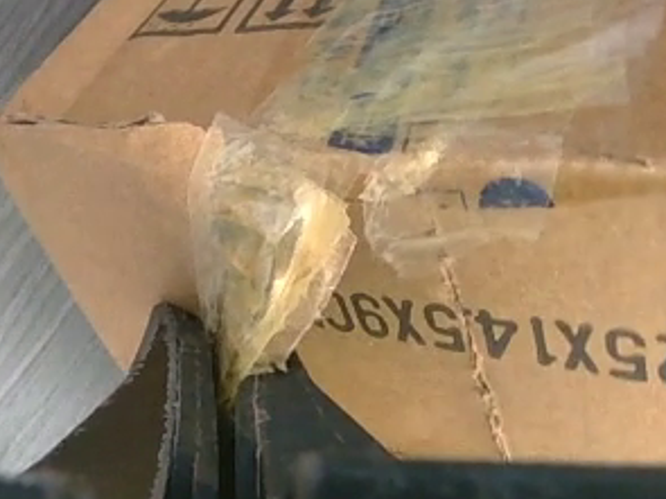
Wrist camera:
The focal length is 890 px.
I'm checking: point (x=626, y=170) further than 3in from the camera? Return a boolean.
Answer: True
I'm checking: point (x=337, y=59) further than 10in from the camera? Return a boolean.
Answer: False
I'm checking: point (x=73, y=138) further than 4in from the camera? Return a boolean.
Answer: True
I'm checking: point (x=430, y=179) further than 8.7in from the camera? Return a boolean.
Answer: False
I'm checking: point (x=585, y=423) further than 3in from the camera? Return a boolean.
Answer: True
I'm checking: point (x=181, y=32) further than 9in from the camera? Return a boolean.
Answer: False
